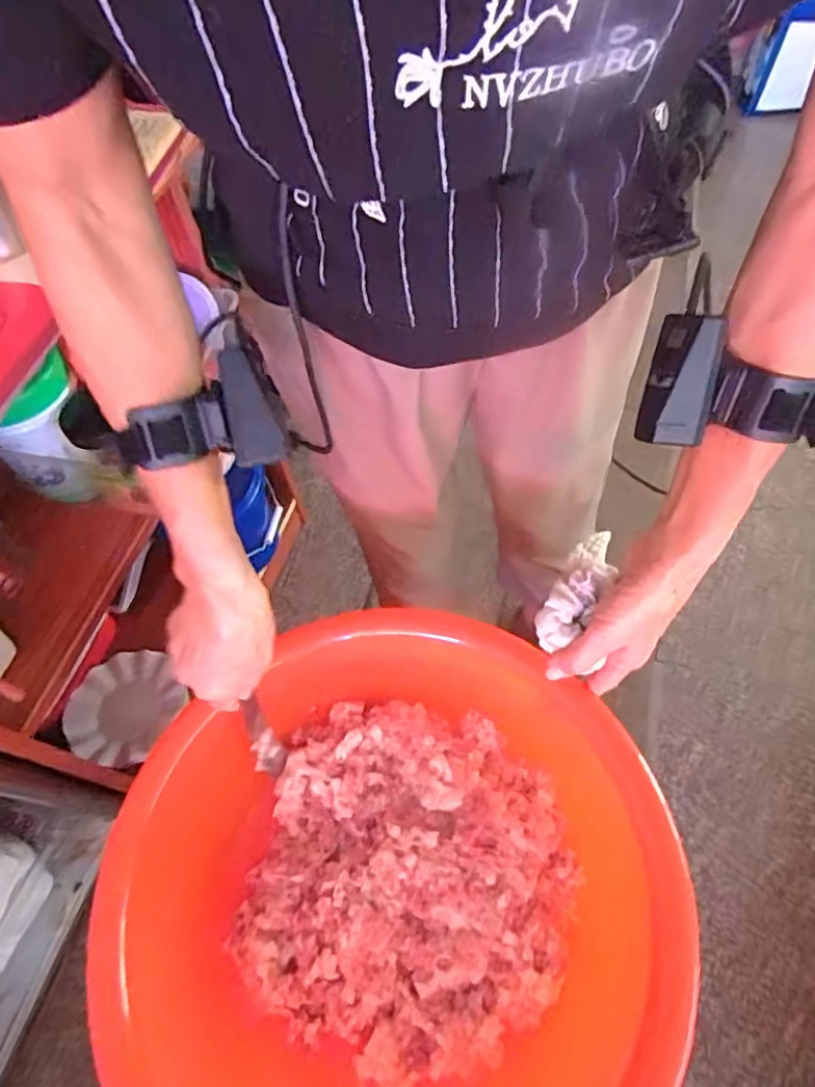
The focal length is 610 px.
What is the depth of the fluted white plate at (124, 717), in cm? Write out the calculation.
Edges: (162, 652), (83, 760)
True size ≈ 21.3 cm
Size in pixels = √((162 − 83)² + (760 − 652)²) = 134 px
Distance from the camera = focal length × true size / size in pixels = 610 × 21.3 / 134 = 97.0 cm
